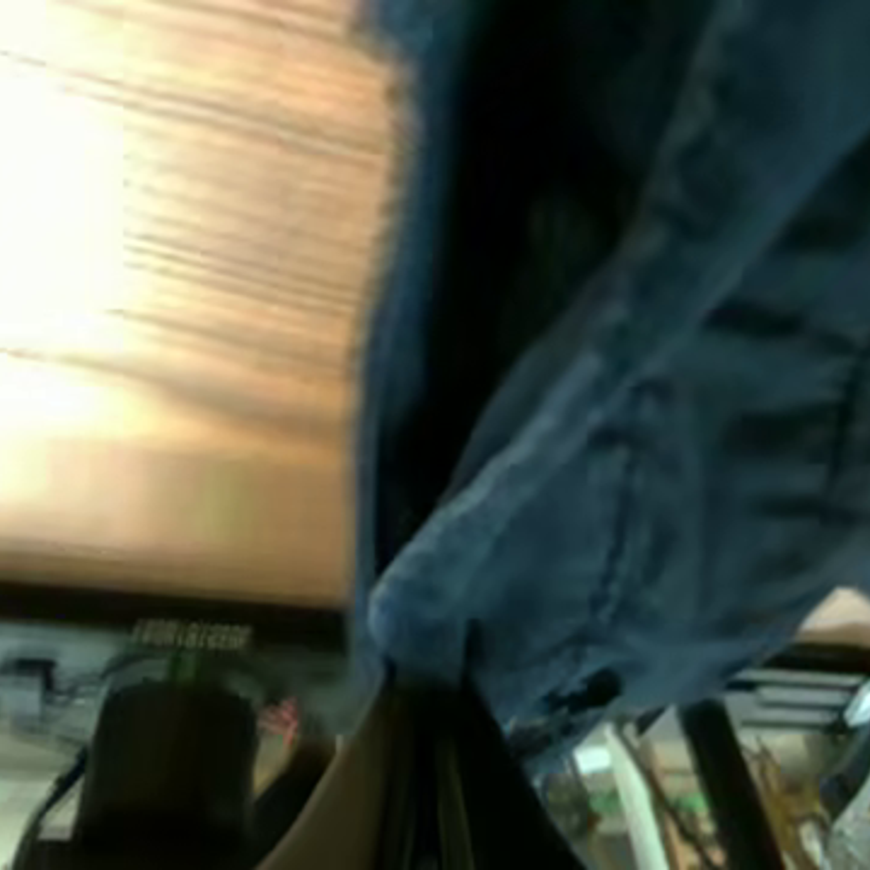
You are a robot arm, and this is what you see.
Straight-line range from the fingertips to the navy cloth at (784, 358): 21.7 cm.
